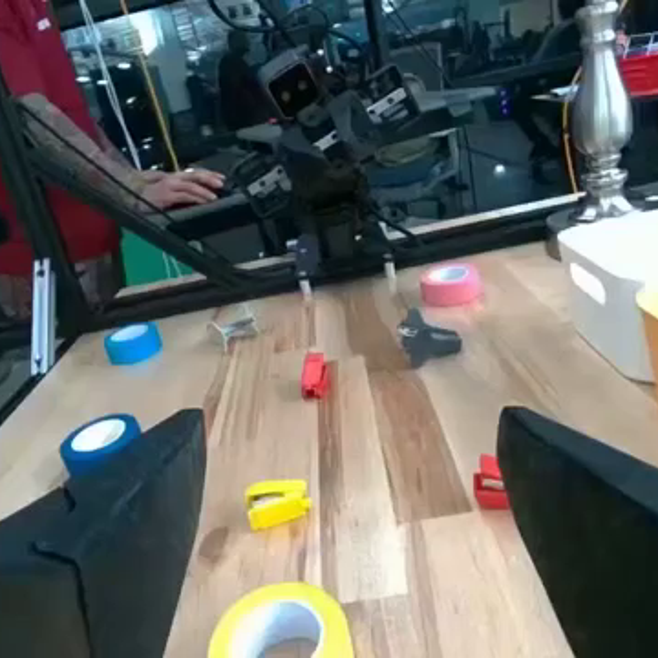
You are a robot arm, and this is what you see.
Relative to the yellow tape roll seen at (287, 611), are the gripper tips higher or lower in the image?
Higher
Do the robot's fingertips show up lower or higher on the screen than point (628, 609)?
Higher
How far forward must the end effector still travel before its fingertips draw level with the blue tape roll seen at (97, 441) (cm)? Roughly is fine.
30 cm
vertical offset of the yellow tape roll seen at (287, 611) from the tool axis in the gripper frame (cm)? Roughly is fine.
Down by 16 cm
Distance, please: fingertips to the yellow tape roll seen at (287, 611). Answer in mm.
201 mm
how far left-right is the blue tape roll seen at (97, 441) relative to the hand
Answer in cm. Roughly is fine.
Left by 17 cm
